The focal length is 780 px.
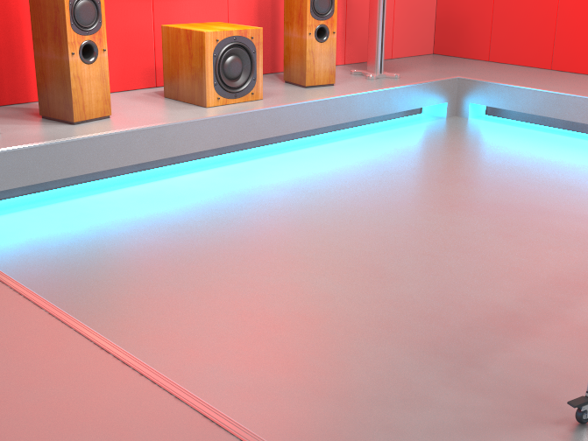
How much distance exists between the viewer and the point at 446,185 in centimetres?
344

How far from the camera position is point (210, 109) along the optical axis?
3702 mm

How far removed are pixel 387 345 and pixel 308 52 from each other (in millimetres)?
2542

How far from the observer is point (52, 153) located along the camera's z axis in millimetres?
3058

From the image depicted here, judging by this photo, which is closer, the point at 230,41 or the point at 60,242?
the point at 60,242

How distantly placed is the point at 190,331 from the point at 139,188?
53.1 inches

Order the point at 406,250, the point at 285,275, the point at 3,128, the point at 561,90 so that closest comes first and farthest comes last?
the point at 285,275 → the point at 406,250 → the point at 3,128 → the point at 561,90

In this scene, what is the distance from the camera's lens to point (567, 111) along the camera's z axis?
4.33 metres

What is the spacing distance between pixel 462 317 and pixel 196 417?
3.65 ft

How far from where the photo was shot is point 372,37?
4697mm

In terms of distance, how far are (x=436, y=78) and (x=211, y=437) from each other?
3852 millimetres

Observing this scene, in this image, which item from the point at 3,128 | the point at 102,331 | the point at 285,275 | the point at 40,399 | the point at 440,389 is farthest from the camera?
the point at 3,128

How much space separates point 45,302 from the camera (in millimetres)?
1702

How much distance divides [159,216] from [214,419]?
5.88 ft

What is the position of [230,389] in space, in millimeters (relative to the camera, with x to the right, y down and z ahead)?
(-147, 398, 1844)

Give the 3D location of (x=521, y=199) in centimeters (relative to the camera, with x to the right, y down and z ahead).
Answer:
(97, -9, 327)

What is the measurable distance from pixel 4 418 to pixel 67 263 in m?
1.30

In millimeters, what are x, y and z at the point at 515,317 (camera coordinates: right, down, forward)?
(637, 279, 2205)

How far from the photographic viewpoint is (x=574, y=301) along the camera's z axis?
231 cm

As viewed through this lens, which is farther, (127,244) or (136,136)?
(136,136)

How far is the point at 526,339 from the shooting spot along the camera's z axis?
2.08 meters

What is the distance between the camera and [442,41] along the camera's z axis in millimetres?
5786

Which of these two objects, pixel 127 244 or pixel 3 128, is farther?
pixel 3 128
